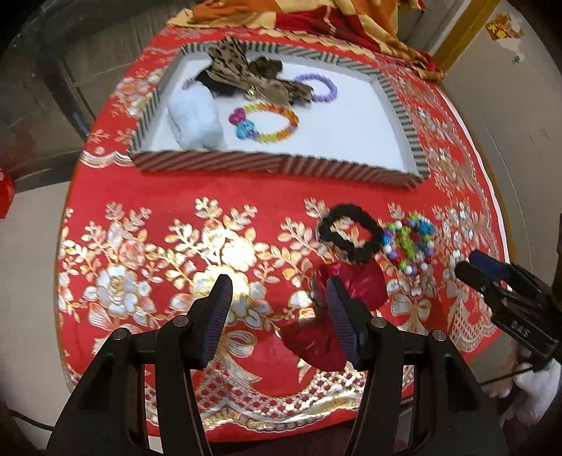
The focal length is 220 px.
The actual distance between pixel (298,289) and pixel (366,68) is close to 362 millimeters.
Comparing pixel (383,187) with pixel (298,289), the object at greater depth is pixel (383,187).
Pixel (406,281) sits 205 millimeters from the camera.
